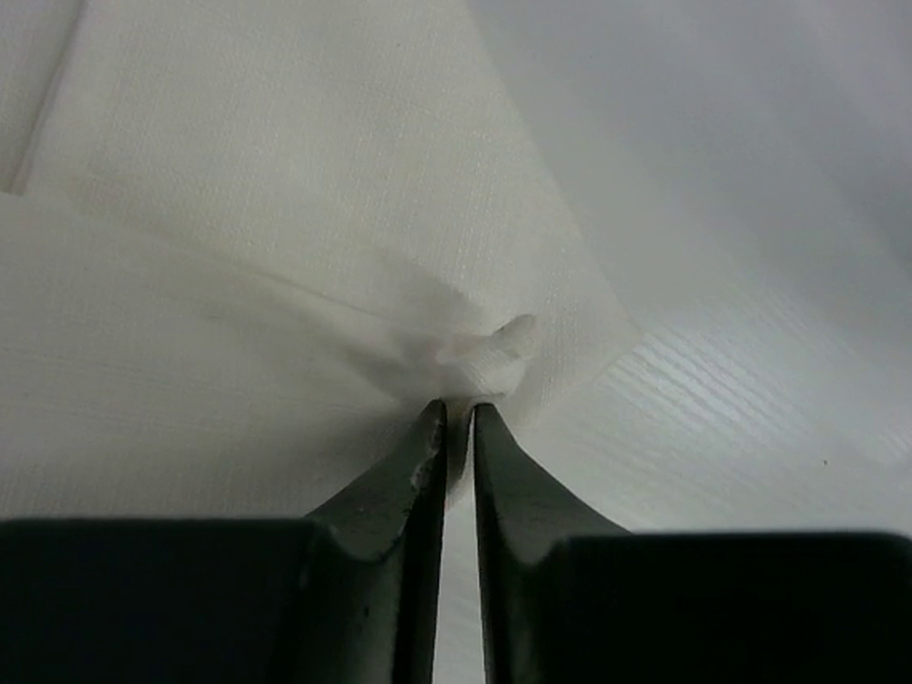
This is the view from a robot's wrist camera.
The napkin at <261, 189> lies ahead of the gripper tips, along the gripper axis, by 3.7 centimeters.
The sideways correction needed to align the end effector with the napkin at <261, 189> is 4.4 centimeters to the left.
